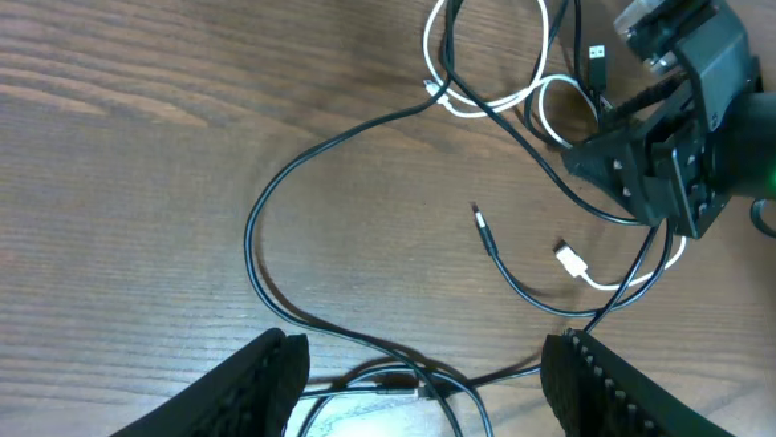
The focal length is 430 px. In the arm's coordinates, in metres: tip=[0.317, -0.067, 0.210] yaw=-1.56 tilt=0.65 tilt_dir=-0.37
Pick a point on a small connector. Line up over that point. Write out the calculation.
Small connector: pixel (573, 262)
Going straight down, the gripper lands at: (340, 290)
Error right in the image ≈ 0.186 m
Error up in the image ≈ 0.022 m
Image right, in the arm's axes = (cos(yaw), sin(yaw)) = (cos(-1.56), sin(-1.56)) = (0.011, -1.000)
Image up, in the arm's axes = (-sin(yaw), cos(yaw)) = (1.000, 0.011)
Move = error right * image right + error up * image up = 0.186 * (0.011, -1.000) + 0.022 * (1.000, 0.011) = (0.024, -0.186) m
Target = tip + move = (0.317, -0.067) + (0.024, -0.186) = (0.341, -0.253) m
Distance to move = sqrt(0.024^2 + (-0.186)^2) = 0.188 m
Lined up to begin with (within 0.02 m)? 0.188 >= 0.02, so no
